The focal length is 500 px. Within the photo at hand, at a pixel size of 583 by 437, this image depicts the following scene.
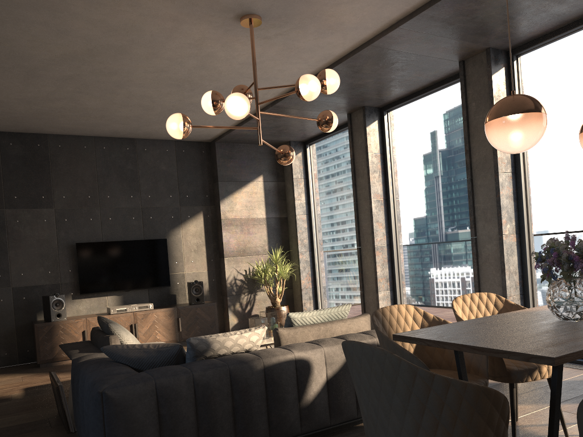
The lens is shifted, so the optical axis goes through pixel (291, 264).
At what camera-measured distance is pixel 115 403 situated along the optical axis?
2.47 m

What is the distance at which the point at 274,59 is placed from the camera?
15.9 feet

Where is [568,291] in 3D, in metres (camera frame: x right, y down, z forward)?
(1.22, 0.12, 2.21)

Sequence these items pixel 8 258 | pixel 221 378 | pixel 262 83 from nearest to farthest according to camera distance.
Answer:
pixel 221 378 < pixel 262 83 < pixel 8 258

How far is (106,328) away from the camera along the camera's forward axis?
12.1ft

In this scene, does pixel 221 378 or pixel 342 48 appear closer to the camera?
pixel 221 378

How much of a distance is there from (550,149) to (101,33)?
4.07 meters

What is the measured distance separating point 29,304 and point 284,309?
3.54 meters

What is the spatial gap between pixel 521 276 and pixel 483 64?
212 cm

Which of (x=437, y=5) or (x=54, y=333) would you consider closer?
(x=437, y=5)

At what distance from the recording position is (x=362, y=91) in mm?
5867

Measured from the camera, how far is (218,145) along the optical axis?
785 centimetres

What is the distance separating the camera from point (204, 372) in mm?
2725

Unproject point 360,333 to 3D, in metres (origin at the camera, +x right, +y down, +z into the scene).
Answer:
(0.46, 0.47, 3.40)

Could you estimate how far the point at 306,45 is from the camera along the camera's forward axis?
15.0ft

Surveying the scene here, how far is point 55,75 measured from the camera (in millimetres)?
4841

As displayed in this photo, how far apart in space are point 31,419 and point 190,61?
3.43 m

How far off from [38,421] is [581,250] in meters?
3.92

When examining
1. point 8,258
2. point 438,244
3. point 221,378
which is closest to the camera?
point 221,378

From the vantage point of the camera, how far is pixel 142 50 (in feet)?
14.5

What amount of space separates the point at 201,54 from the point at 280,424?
3403 mm

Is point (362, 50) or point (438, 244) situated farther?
point (438, 244)

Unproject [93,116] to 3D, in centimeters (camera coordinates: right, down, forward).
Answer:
(-246, -183, 623)
